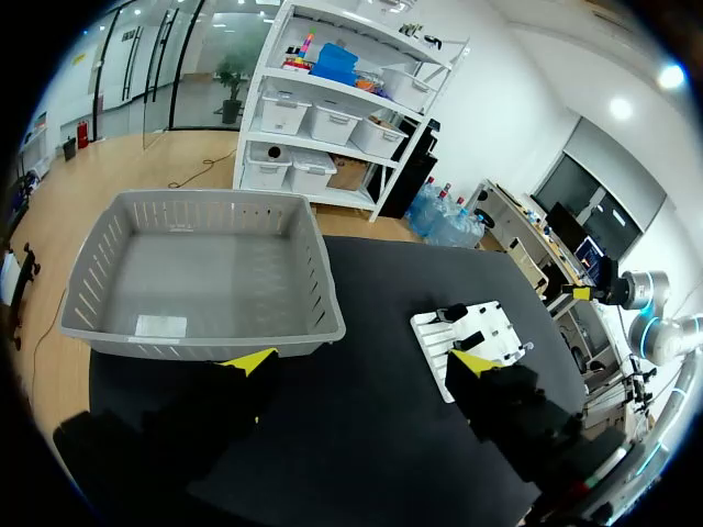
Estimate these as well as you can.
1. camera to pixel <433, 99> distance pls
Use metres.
I'd say 1.20 m.
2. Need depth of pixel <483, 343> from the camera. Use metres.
I'd estimate 0.39 m.
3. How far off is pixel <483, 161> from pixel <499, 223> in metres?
About 0.98 m.
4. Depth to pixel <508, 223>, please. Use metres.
Roughly 2.69 m from the viewpoint.
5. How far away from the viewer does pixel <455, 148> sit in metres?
The camera is 2.03 m from pixel <455, 148>.
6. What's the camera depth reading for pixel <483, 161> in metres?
2.24 m.
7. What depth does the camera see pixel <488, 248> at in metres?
Its depth is about 2.53 m.
